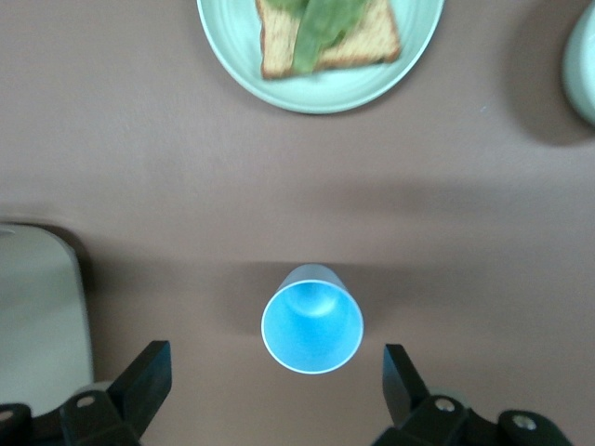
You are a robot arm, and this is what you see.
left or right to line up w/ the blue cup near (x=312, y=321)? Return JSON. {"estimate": "right"}
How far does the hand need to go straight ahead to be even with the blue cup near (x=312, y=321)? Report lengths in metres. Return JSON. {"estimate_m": 0.184}
